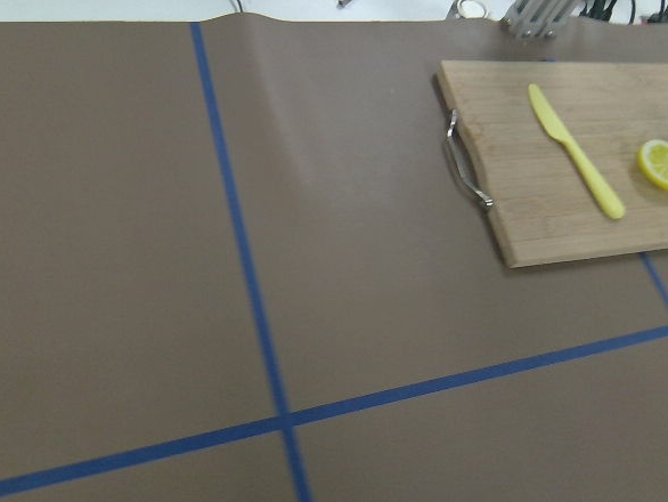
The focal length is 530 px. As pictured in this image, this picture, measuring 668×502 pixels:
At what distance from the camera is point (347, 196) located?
1.603ft

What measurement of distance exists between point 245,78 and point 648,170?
419 mm

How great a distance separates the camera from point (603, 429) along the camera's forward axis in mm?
448

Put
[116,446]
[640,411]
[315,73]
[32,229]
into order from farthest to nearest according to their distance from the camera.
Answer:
[315,73] → [640,411] → [32,229] → [116,446]

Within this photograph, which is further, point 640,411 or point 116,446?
point 640,411

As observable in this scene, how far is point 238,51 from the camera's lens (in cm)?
53.0

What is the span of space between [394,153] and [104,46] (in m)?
0.291

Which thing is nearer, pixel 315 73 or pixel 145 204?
pixel 145 204

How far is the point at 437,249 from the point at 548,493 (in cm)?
21.9

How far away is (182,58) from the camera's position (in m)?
0.512

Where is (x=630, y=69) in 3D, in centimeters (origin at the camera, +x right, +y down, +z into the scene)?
(35.8, -21.9, 63.8)

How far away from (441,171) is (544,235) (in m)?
0.115

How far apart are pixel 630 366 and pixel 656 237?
0.141 meters

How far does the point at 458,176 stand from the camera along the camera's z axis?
20.75 inches

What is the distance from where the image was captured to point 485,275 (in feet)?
1.595

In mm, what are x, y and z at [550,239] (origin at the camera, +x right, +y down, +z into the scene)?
(205, -11, 502)

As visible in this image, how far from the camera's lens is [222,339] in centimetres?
40.9

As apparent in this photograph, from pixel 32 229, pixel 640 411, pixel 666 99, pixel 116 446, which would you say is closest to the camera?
pixel 116 446

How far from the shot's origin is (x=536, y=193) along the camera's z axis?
52.1 centimetres

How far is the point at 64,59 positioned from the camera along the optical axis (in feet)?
1.582

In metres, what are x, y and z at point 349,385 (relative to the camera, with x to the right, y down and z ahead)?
(0.012, 0.105, 0.416)

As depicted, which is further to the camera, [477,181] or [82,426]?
[477,181]

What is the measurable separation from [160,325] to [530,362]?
31.1 cm
